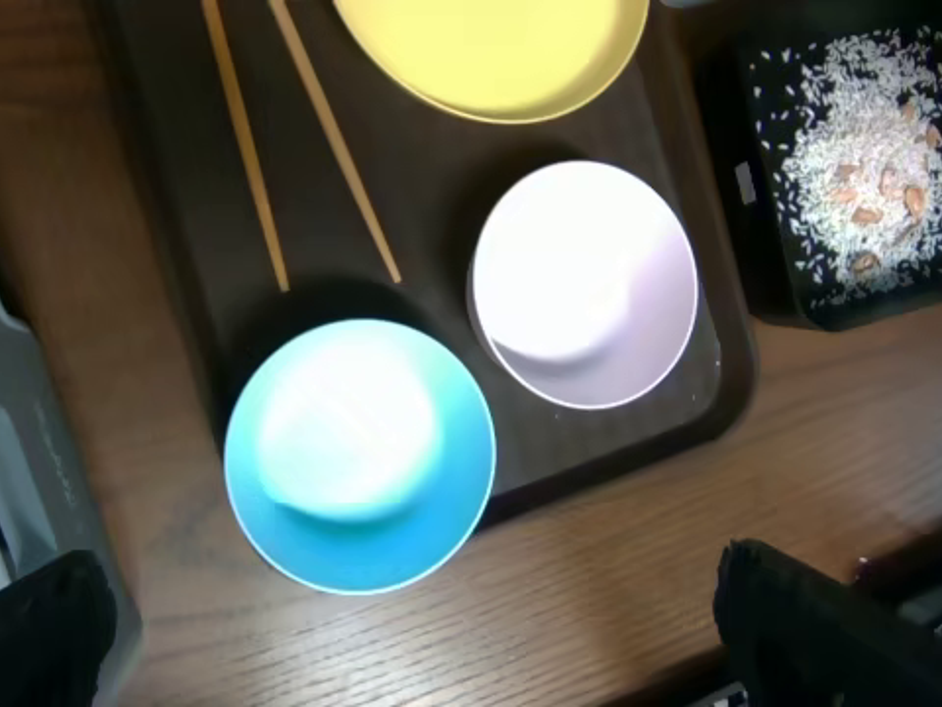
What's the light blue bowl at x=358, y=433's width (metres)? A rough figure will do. 0.12m
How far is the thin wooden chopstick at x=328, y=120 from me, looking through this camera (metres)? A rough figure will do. 0.33m
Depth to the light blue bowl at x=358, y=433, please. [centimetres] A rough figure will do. 32cm
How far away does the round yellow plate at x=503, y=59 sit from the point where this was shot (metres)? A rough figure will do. 0.35m
